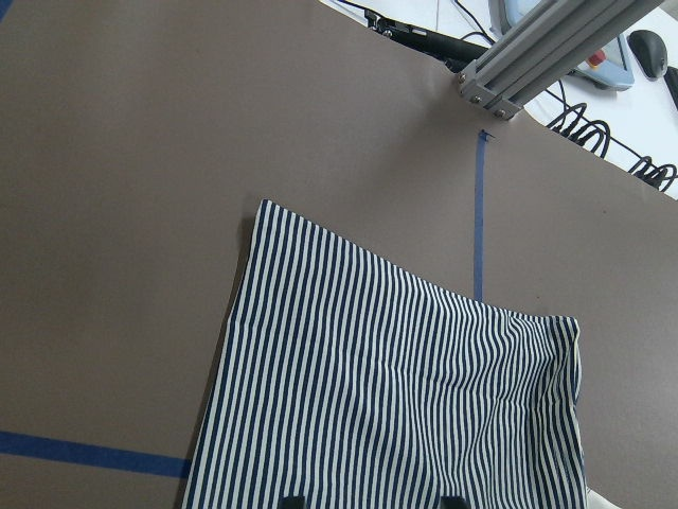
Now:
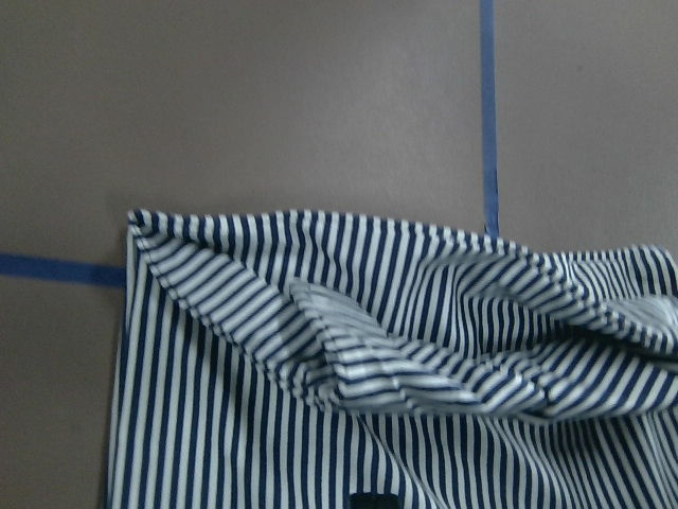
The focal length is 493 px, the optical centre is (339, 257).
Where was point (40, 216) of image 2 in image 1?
[165, 417]
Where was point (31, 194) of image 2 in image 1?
[159, 398]
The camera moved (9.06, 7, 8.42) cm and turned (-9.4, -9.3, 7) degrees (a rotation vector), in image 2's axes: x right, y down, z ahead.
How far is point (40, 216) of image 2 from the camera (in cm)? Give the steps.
In image 1: (165, 417)
Lens distortion: small
Corrected for the turn = (165, 417) rotated by (9.4, 9.3, -7) degrees = (270, 341)
Parallax in x = 270 - 40 = 230 px
Pixels from centre = 270 - 339 = -69 px
Depth = (focal length · move right - pixels from centre · move ahead) / parallax = (493 · 9.06 - (-69) · 8.42) / 230 = (4466.58 - (-580.98)) / 230 = 5047.56 / 230 = 21.9 cm
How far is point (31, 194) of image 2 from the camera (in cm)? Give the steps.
In image 1: (159, 398)
Lens distortion: small
Corrected for the turn = (159, 398) rotated by (9.4, 9.3, -7) degrees = (262, 324)
Parallax in x = 262 - 31 = 231 px
Pixels from centre = 262 - 339 = -77 px
Depth = (focal length · move right - pixels from centre · move ahead) / parallax = (493 · 9.06 - (-77) · 8.42) / 231 = (4466.58 - (-648.34)) / 231 = 5114.92 / 231 = 22.1 cm
